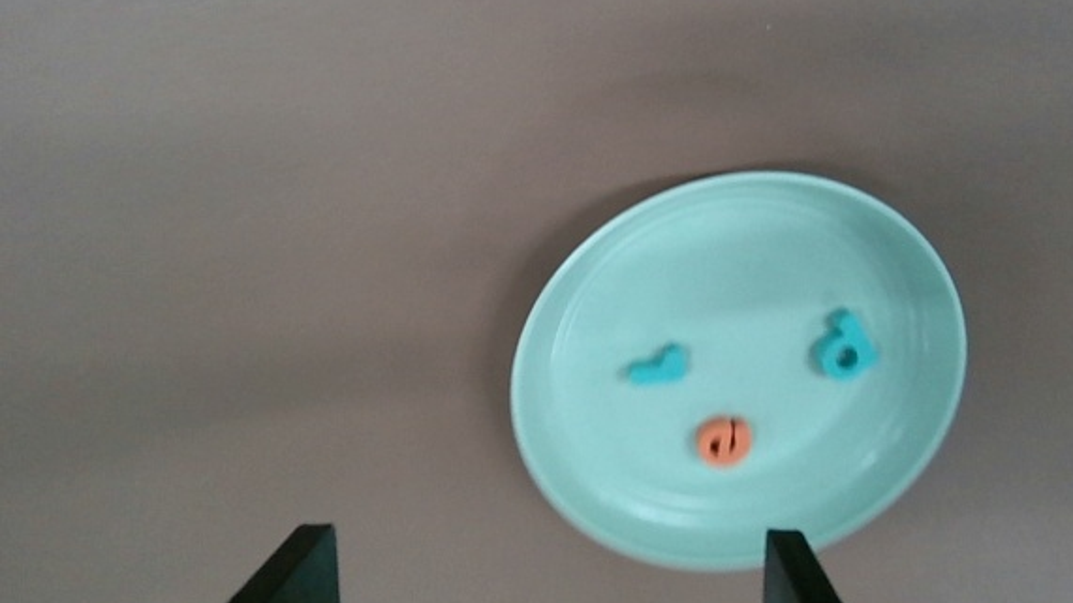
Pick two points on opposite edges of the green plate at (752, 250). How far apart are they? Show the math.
Actual size ≈ 19.8 cm
Edge pixels: (516, 434), (961, 305)
Size in the image = √((961 − 516)² + (434 − 305)²) = 463 px
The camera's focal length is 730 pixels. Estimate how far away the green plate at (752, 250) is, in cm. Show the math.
Depth = focal length × actual size / size in the image = 730 × 19.8 / 463 = 31.2 cm
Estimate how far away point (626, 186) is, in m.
0.304
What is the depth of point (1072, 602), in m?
0.413
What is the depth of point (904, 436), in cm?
34.0
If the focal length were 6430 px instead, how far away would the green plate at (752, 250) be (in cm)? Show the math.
Depth = focal length × actual size / size in the image = 6430 × 19.8 / 463 = 275.0 cm
